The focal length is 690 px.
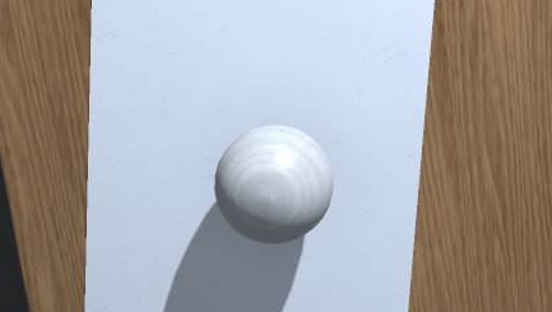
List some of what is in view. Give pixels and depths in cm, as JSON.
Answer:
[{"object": "ball", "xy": [273, 184], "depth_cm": 36.1}]

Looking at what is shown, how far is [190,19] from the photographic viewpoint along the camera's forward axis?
415 mm

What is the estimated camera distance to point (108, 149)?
1.437 ft

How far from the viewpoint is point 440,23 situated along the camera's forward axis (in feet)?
1.307

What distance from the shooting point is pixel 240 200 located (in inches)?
14.47

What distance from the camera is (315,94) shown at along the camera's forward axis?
41.5cm

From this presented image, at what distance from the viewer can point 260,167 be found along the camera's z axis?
14.32 inches

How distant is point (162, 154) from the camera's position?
0.435 metres

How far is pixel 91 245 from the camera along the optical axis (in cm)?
45.2
